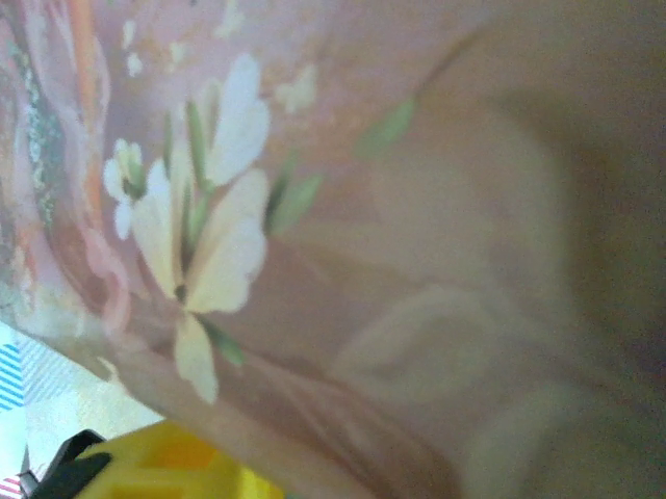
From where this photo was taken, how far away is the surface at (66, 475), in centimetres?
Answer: The surface at (66, 475) sits about 5.8 centimetres away.
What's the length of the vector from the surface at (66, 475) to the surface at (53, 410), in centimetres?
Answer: I get 43.4 centimetres.
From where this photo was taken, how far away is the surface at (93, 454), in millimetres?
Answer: 62 millimetres from the camera.
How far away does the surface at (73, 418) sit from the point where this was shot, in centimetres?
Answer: Looks like 36.1 centimetres.
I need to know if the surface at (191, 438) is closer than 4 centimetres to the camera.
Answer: No.
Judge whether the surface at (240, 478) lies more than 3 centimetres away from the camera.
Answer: Yes.
